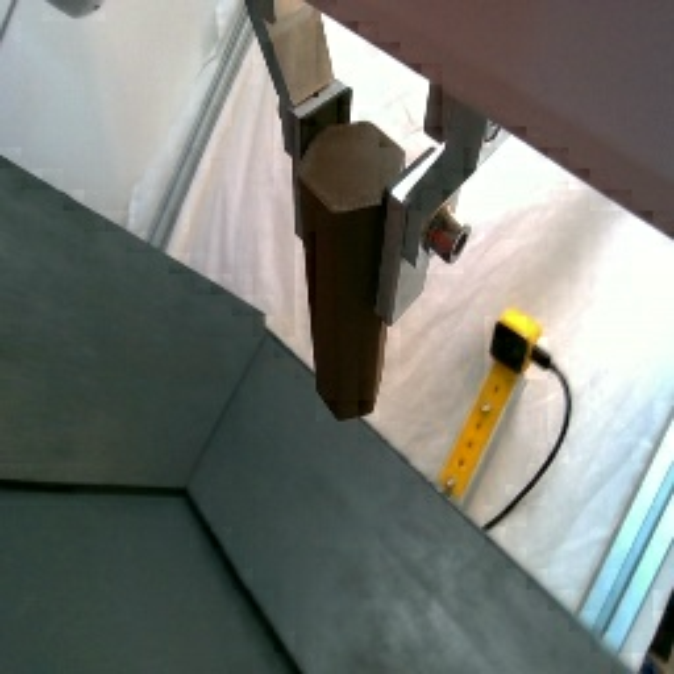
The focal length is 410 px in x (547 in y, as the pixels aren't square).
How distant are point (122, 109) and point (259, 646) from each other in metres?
0.87

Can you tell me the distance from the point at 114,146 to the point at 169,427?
2.129 ft

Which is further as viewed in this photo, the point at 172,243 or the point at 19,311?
the point at 172,243

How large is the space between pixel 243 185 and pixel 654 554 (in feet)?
2.63

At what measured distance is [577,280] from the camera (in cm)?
52.7

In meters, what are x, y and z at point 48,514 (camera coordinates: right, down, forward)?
(-0.223, 0.105, 0.325)

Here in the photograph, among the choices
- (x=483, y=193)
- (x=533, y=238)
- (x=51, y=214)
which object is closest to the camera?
(x=51, y=214)

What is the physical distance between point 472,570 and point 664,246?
381mm

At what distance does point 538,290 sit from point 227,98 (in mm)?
784

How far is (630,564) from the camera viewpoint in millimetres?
409

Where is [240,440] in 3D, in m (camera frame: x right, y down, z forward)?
(-0.105, 0.090, 0.489)

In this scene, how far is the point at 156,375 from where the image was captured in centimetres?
44.5

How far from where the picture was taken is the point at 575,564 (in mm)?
453

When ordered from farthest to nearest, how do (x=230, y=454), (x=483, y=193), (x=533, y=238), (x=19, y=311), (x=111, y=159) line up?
(x=111, y=159)
(x=483, y=193)
(x=533, y=238)
(x=230, y=454)
(x=19, y=311)

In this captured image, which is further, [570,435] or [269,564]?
[570,435]

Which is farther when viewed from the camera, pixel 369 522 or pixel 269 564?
pixel 369 522

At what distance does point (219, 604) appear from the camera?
363 mm

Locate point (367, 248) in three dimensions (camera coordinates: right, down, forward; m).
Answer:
(0.011, -0.021, 0.124)

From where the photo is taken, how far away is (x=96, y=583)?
0.995 feet

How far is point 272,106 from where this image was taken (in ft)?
2.93

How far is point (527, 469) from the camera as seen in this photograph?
0.50 meters

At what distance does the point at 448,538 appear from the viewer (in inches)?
16.29

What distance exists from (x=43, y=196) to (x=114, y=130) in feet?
1.91
